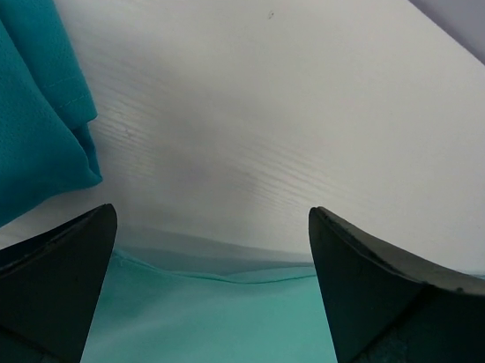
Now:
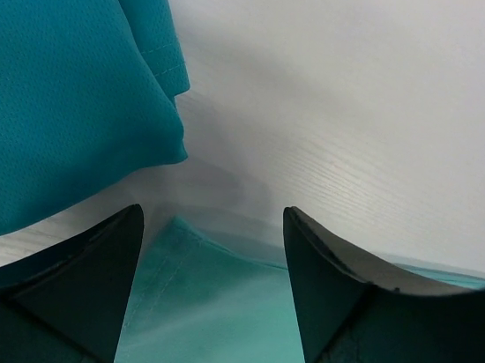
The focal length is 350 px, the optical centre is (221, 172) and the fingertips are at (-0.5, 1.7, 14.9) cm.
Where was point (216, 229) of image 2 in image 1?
[138, 247]
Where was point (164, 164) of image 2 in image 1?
[77, 189]
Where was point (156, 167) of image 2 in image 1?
[69, 193]
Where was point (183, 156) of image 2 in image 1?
[96, 180]
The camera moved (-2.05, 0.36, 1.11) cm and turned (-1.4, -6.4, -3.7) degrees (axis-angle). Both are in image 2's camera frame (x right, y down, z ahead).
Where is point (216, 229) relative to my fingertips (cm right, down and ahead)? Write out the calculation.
Same point in image 1: (138, 247)
Lens distortion: small
With the camera's turn undone = (138, 247) rotated by (1.4, 6.4, 3.7) degrees = (174, 233)
Parallax in x = 174 - 216 = -42 px
Pixels from centre = 174 - 221 = -47 px
Depth = (focal length * move right - pixels from centre * move ahead) / parallax = (350 * (-2.05) - (-47) * 1.11) / (-42) = (-717.5 - (-52.17)) / (-42) = -665.33 / (-42) = 15.8 cm
Right of the camera = (x - centre x) * depth / focal length = (216 - 221) * 15.8 / 350 = -0.2 cm
Down from the camera = (y - centre y) * depth / focal length = (229 - 172) * 15.8 / 350 = 2.6 cm
Offset = (right, down, depth) - fingertips = (-0.2, 2.6, 15.8) - (-0.5, 1.7, 14.9) = (0.3, 0.9, 0.9) cm
Between the fingers? maybe
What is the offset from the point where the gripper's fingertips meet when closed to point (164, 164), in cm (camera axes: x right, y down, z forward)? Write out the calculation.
Same point in image 1: (77, 189)
Lens distortion: small
With the camera's turn undone = (77, 189) rotated by (1.4, 6.4, 3.7) degrees = (120, 172)
Parallax in x = 120 - 164 = -44 px
Pixels from centre = 120 - 221 = -101 px
Depth = (focal length * move right - pixels from centre * move ahead) / parallax = (350 * (-2.05) - (-101) * 1.11) / (-44) = (-717.5 - (-112.11)) / (-44) = -605.39 / (-44) = 13.8 cm
Right of the camera = (x - centre x) * depth / focal length = (164 - 221) * 13.8 / 350 = -2.2 cm
Down from the camera = (y - centre y) * depth / focal length = (164 - 172) * 13.8 / 350 = -0.3 cm
Offset = (right, down, depth) - fingertips = (-2.2, -0.3, 13.8) - (-0.5, 1.7, 14.9) = (-1.7, -2.0, -1.1) cm
Between the fingers? no
